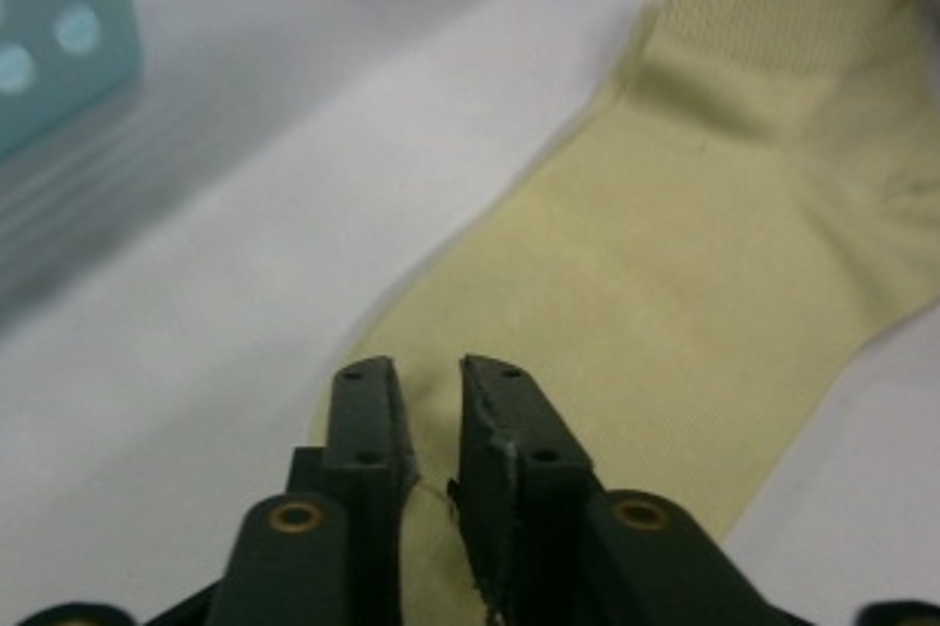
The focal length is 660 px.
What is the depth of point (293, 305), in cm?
14.0
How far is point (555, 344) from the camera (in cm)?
13.9
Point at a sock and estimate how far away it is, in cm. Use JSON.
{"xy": [755, 208], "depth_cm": 15.4}
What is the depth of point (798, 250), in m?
0.152
